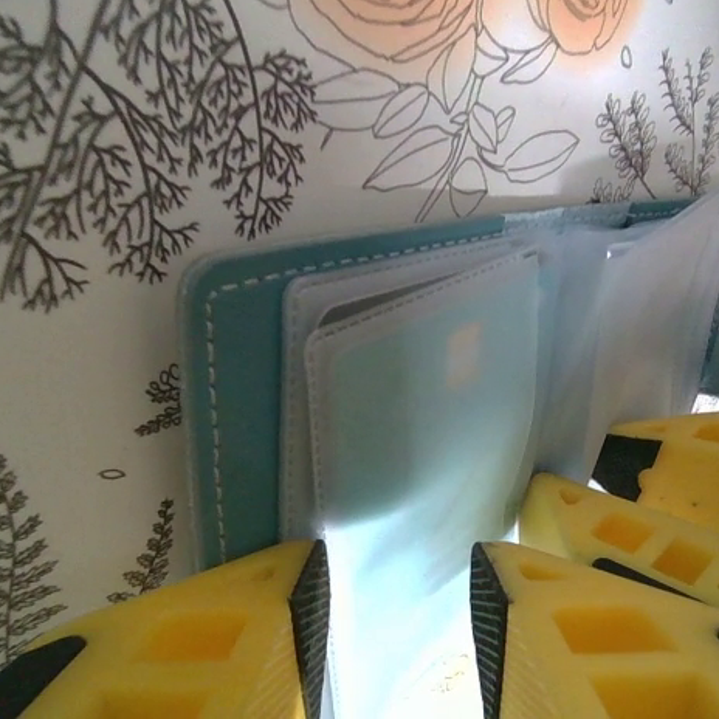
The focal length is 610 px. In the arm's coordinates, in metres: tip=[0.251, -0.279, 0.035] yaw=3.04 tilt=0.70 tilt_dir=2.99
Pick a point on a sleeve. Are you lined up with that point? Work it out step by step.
Sleeve: at (416, 425)
Going straight down, the gripper lands at: (358, 530)
Gap right in the picture ≈ 0.013 m
Gap up in the picture ≈ 0.015 m
Picture right, in the arm's axes = (cos(yaw), sin(yaw)) = (cos(3.04), sin(3.04)) = (-0.995, 0.101)
Picture up, in the arm's axes = (-sin(yaw), cos(yaw)) = (-0.101, -0.995)
Move = gap right × picture right + gap up × picture up = 0.013 × (-0.995, 0.101) + 0.015 × (-0.101, -0.995) = (-0.014, -0.014) m
Goal = tip + move = (0.251, -0.279) + (-0.014, -0.014) = (0.237, -0.293) m
Length of the move = √((-0.014)² + (-0.014)²) = 0.01980 m
Lined up (within 0.02 m)? 0.01980 < 0.02, so yes
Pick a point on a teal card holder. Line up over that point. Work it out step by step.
Teal card holder: at (242, 392)
Going straight down, the gripper lands at: (358, 530)
Gap right in the picture ≈ -0.015 m
Gap up in the picture ≈ 0.032 m
Picture right, in the arm's axes = (cos(yaw), sin(yaw)) = (cos(3.04), sin(3.04)) = (-0.995, 0.101)
Picture up, in the arm's axes = (-sin(yaw), cos(yaw)) = (-0.101, -0.995)
Move = gap right × picture right + gap up × picture up = -0.015 × (-0.995, 0.101) + 0.032 × (-0.101, -0.995) = (0.012, -0.033) m
Goal = tip + move = (0.251, -0.279) + (0.012, -0.033) = (0.263, -0.312) m
Length of the move = √(0.012² + (-0.033)²) = 0.035 m
Already lined up (within 0.02 m)? 0.035 ≥ 0.02, so no
